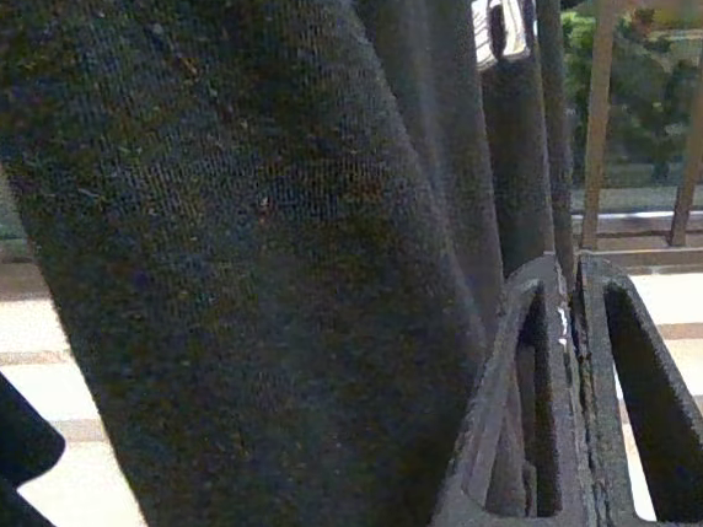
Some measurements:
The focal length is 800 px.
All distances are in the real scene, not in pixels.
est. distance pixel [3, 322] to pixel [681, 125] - 38.2 in.
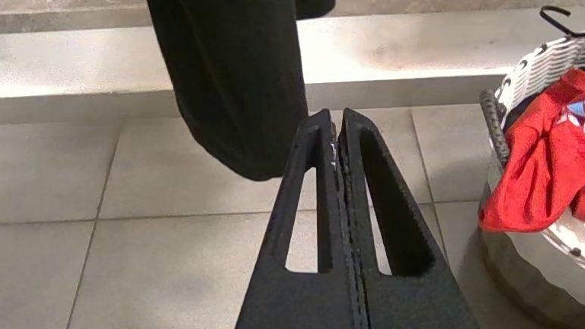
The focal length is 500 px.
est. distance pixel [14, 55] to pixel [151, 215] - 15.6 in.
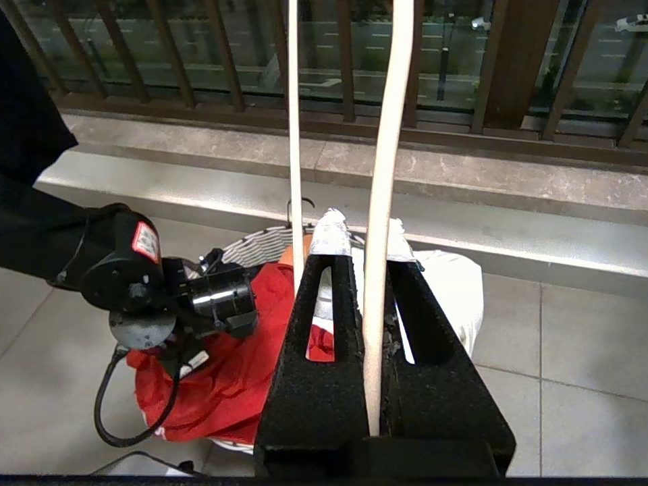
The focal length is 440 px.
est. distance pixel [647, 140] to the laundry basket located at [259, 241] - 27.1 in.
